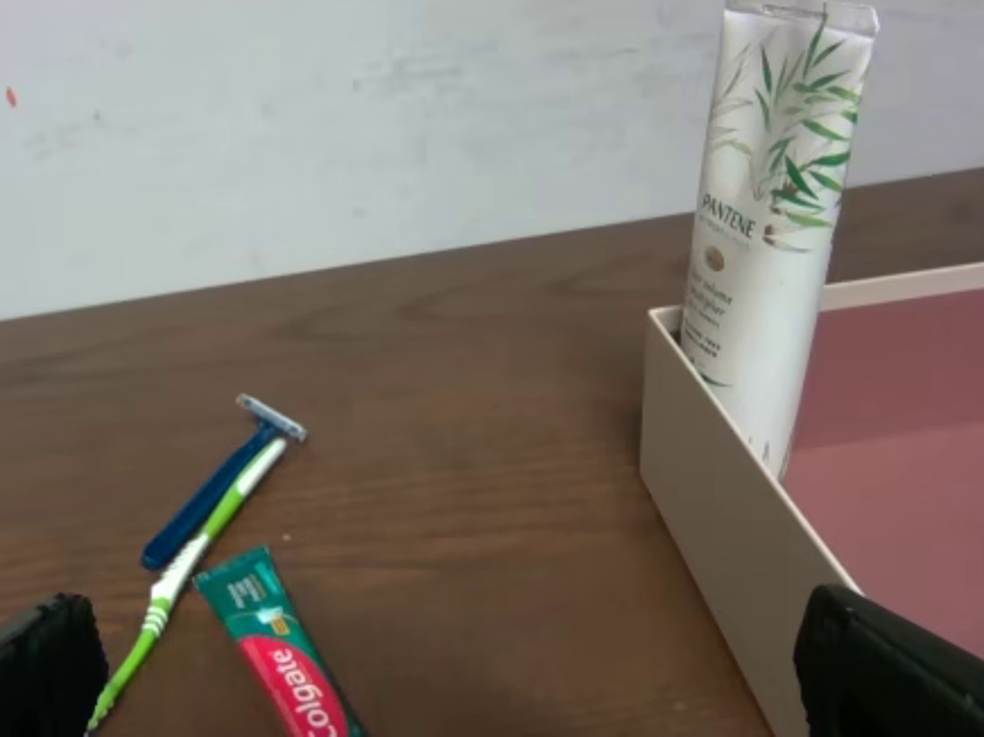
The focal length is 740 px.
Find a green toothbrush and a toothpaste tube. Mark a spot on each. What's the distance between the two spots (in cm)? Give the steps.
Green toothbrush: at (170, 582), depth ≈ 32.1 cm
Toothpaste tube: at (240, 588), depth ≈ 31.4 cm
Gap in the image plane ≈ 3.3 cm
Depth gap = 32.1 − 31.4 = 0.7 cm
Straight-line distance = √(gap in the image plane² + depth gap²) = √(3.3² + 0.7²) = 3.4 cm
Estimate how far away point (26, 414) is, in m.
0.47
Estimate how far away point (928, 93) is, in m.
0.62
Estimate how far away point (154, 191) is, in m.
0.57
